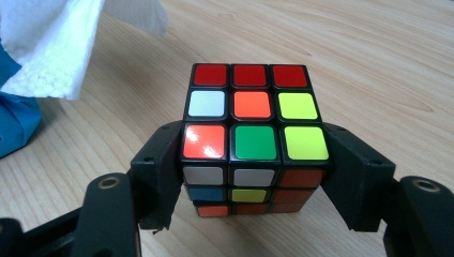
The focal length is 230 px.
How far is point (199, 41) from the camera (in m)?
0.22
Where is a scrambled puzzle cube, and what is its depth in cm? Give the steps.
Location: (254, 155)
Opposite edges: (182, 140), (323, 140)
Span in pixels = 323 - 182 = 141 px
Real span ≈ 4.6 cm
Distance = focal length × real span / span in pixels = 230 × 4.6 / 141 = 7.5 cm
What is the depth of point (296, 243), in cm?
11.5
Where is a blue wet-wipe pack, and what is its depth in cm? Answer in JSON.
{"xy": [19, 108], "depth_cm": 14.5}
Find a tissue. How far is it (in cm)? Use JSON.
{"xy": [53, 60], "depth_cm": 8.8}
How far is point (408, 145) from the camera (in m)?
0.15
